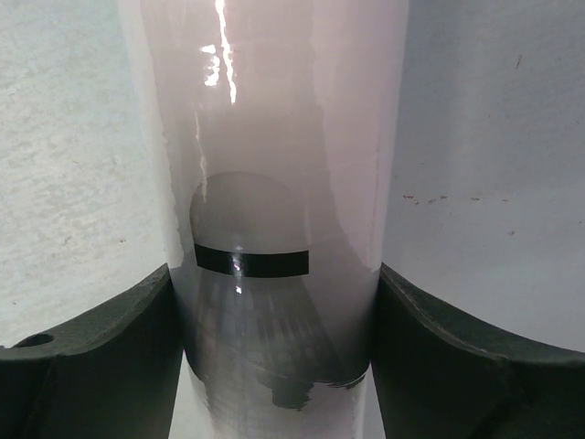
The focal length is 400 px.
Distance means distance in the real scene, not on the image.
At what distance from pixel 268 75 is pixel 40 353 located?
0.06 m

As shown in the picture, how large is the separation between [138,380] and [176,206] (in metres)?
0.04

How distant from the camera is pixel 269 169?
7.8 centimetres

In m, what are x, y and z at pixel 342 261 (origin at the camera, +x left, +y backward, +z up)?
(-0.012, -0.094, -0.010)

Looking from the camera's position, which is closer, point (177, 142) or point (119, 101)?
point (177, 142)

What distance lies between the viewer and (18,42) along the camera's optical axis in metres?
0.13

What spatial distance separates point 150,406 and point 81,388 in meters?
0.04

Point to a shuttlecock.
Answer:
[251,265]

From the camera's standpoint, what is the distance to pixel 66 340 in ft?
0.24

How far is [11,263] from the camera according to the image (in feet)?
0.52

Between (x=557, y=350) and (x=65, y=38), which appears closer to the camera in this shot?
(x=557, y=350)

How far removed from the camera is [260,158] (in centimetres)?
7.7

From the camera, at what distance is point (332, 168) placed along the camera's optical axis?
0.08 m

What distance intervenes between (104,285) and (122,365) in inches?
3.99

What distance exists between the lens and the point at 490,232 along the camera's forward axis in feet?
0.61

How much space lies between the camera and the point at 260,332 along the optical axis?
9.6 cm

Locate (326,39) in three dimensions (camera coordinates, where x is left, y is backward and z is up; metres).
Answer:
(-0.006, -0.070, 0.032)

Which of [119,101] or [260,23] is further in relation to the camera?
[119,101]
